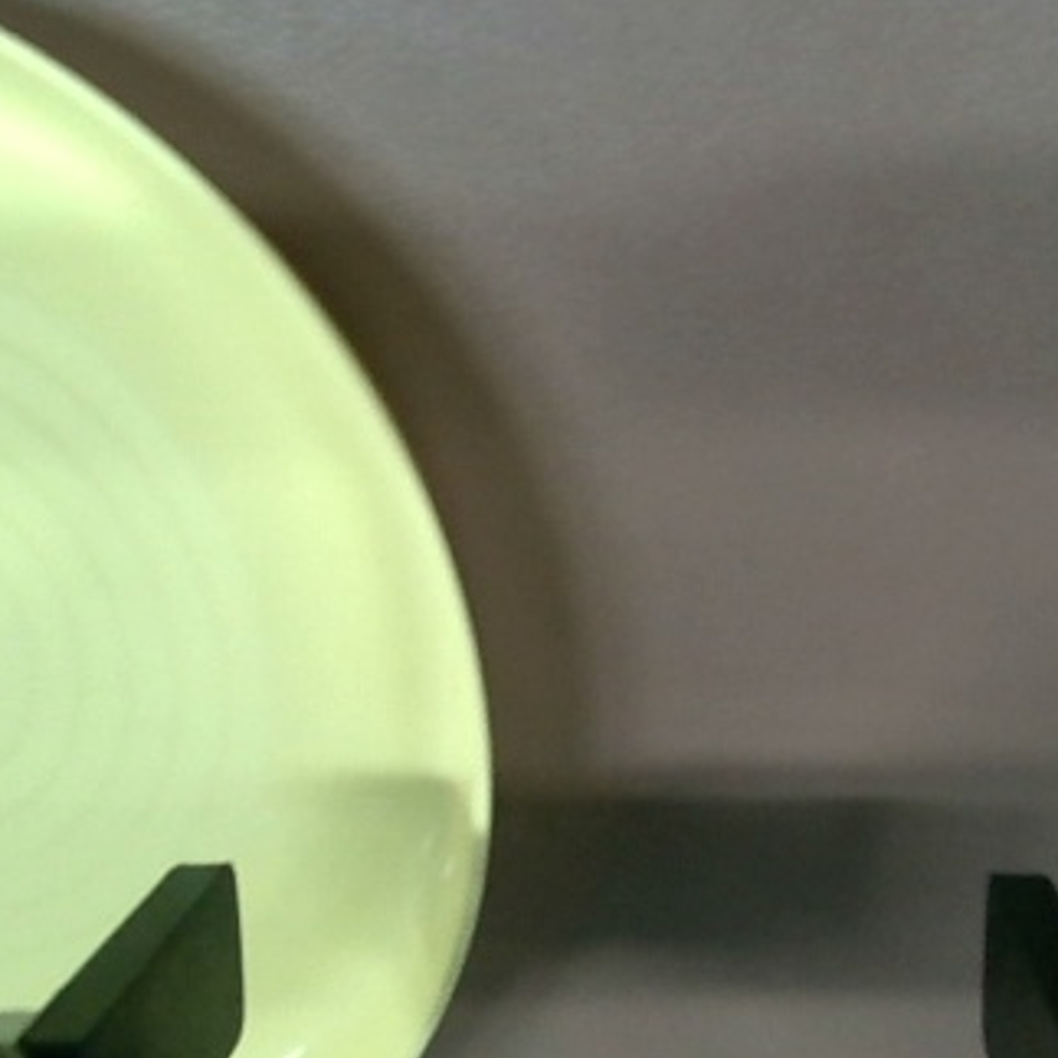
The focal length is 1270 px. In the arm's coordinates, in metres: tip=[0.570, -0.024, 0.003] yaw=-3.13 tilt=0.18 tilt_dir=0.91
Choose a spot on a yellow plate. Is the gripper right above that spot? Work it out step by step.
Yellow plate: at (57, 594)
Spot straight below the gripper: (634, 872)
Offset right in the picture: about -0.075 m
Offset up in the picture: about 0.039 m
Picture right, in the arm's axes = (cos(yaw), sin(yaw)) = (cos(-3.13), sin(-3.13)) = (-1.000, -0.012)
Picture up, in the arm's axes = (-sin(yaw), cos(yaw)) = (0.012, -1.000)
Move = offset right * picture right + offset up * picture up = -0.075 * (-1.000, -0.012) + 0.039 * (0.012, -1.000) = (0.075, -0.038) m
Goal = tip + move = (0.570, -0.024) + (0.075, -0.038) = (0.645, -0.062) m
Distance to move = sqrt(0.075^2 + (-0.038)^2) = 0.084 m
Lined up (within 0.02 m)? 0.084 >= 0.02, so no
